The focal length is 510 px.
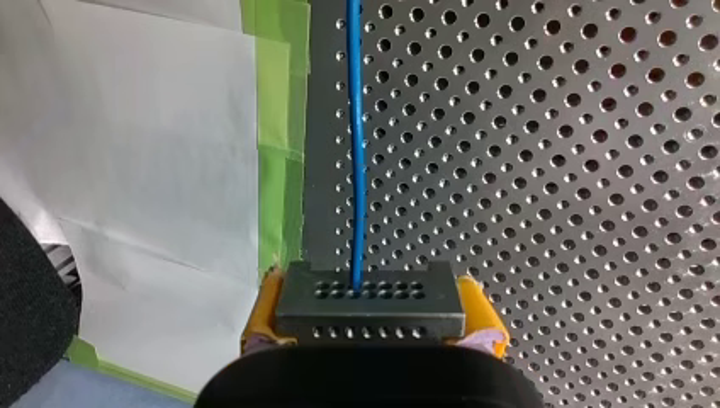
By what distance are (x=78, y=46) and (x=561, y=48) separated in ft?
1.218

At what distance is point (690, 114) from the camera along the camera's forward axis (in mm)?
296

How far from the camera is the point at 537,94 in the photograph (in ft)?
1.049

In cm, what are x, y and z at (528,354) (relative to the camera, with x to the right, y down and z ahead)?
(13.6, 11.1, 41.7)

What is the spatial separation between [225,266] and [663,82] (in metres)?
0.383

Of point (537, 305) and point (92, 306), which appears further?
point (92, 306)

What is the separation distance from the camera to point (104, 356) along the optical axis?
0.655 m

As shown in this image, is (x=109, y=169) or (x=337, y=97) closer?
(x=337, y=97)

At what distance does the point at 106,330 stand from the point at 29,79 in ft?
1.028

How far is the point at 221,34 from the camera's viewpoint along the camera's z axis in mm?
369

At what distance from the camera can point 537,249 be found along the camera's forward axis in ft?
1.207

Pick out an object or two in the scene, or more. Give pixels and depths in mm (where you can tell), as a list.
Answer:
- connector (369, 298)
- perforated table (552, 170): 337 mm
- blue cable (355, 135)

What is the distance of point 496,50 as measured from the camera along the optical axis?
0.312 metres

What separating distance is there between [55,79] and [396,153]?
31.7 centimetres

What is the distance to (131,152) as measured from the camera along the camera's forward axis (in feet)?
1.542

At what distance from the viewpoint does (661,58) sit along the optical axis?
0.937ft

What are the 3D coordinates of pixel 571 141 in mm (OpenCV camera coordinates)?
(132, -48, 324)

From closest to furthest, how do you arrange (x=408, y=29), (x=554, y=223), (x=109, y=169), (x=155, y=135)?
(x=408, y=29)
(x=554, y=223)
(x=155, y=135)
(x=109, y=169)
